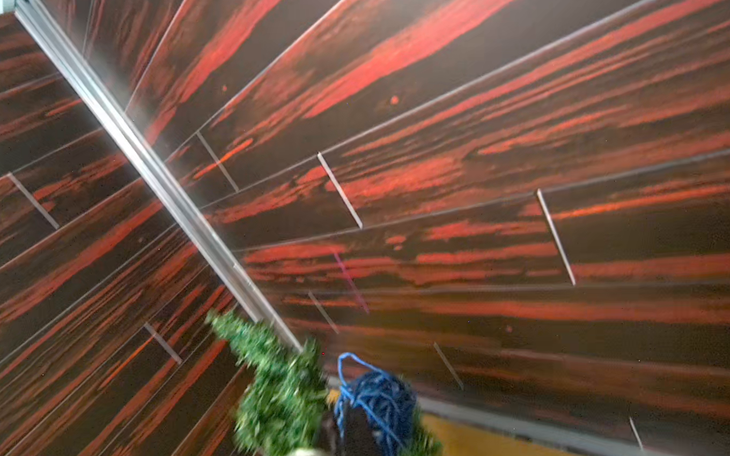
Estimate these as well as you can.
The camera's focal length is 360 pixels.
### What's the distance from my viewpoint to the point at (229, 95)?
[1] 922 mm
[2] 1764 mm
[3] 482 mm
[3] 482 mm

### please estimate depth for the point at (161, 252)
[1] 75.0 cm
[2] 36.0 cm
[1] 75.0 cm

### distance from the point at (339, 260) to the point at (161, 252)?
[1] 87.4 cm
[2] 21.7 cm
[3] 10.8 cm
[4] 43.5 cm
[4] 43.5 cm

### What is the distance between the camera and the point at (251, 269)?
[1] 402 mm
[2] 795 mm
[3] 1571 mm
[2] 795 mm

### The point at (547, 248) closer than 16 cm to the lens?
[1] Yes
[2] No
[2] No

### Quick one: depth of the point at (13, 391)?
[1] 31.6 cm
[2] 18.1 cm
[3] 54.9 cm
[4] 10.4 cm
[3] 54.9 cm

